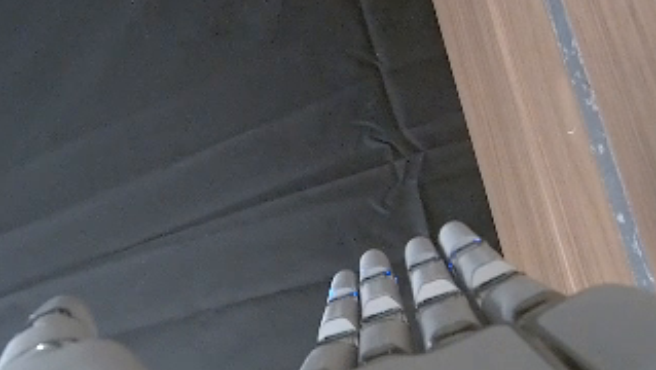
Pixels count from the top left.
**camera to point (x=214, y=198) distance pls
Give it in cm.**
59.5 cm.

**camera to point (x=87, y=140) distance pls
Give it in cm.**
65.1 cm.

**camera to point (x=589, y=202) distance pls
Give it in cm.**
29.8 cm.

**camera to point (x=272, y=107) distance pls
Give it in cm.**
61.2 cm.

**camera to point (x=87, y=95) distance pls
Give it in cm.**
67.0 cm.

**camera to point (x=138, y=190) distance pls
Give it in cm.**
61.8 cm.

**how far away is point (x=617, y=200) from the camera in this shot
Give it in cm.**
Maybe 26.4 cm.

